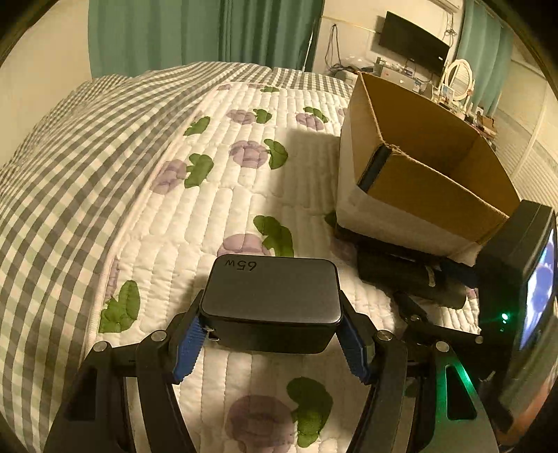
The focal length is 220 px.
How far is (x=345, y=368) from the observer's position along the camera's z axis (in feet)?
0.388

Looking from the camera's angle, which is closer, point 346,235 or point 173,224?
point 173,224

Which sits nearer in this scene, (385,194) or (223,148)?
(385,194)

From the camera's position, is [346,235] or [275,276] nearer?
[275,276]

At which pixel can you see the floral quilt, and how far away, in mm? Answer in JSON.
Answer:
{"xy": [216, 194], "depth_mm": 173}

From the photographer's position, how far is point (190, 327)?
82 mm

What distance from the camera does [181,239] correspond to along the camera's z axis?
5.68 inches

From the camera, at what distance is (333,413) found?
100 millimetres

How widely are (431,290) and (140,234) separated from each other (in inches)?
10.05

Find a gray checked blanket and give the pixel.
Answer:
(70, 167)

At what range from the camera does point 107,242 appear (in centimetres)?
12.4

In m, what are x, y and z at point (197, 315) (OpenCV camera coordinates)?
(-0.034, 0.036, 0.091)

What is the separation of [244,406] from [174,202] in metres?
0.158

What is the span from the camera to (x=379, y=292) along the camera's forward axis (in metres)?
0.161

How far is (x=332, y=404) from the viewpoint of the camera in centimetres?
10.4

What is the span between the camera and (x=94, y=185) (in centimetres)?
12.8

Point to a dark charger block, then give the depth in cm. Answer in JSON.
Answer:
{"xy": [272, 299], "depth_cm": 9.3}

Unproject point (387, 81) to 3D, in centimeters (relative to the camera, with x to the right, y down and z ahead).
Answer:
(14.6, -19.6, 18.3)

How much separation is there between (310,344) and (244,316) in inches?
1.53

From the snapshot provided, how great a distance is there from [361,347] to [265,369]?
6.9 centimetres
